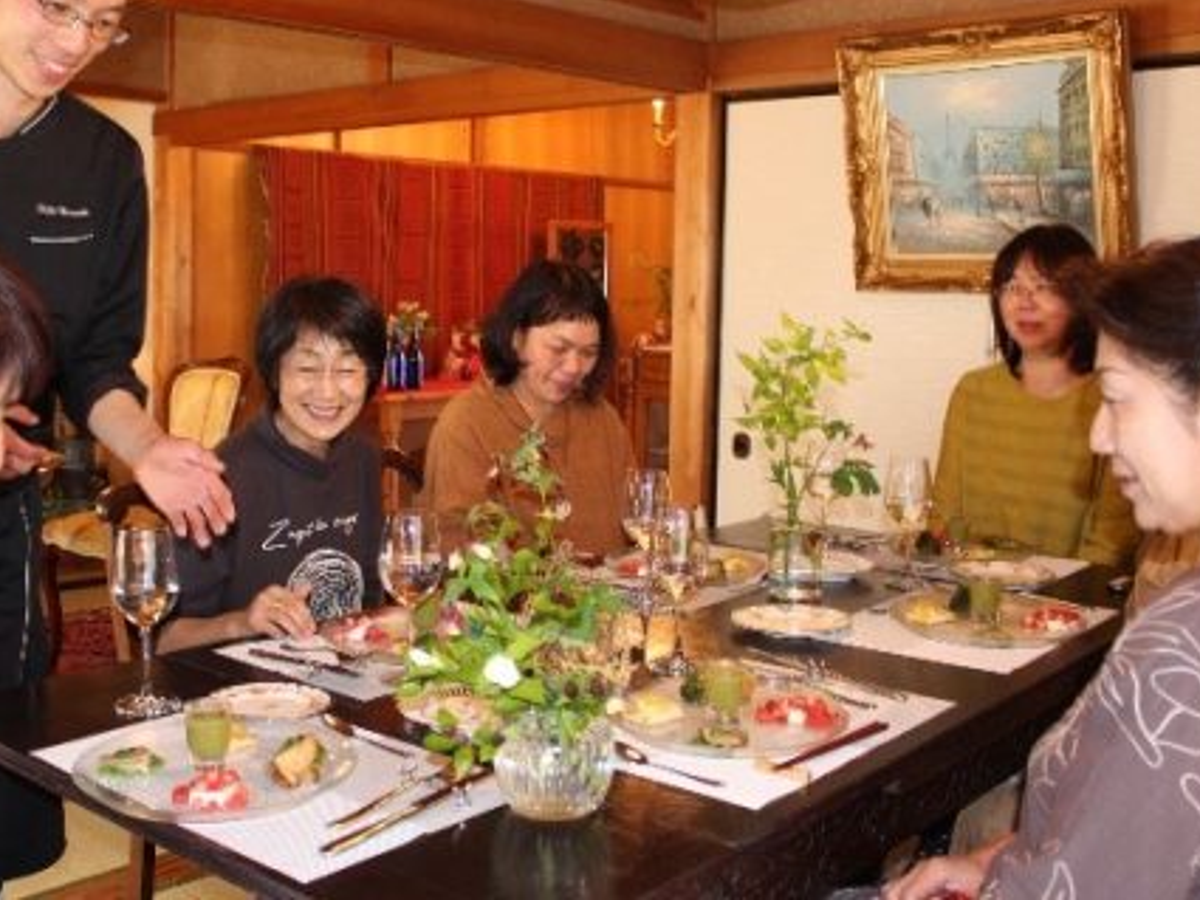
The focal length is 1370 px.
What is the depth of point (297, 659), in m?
1.91
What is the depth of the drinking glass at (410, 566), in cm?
190.4
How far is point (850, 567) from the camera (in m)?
2.63
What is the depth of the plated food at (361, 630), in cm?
198.8
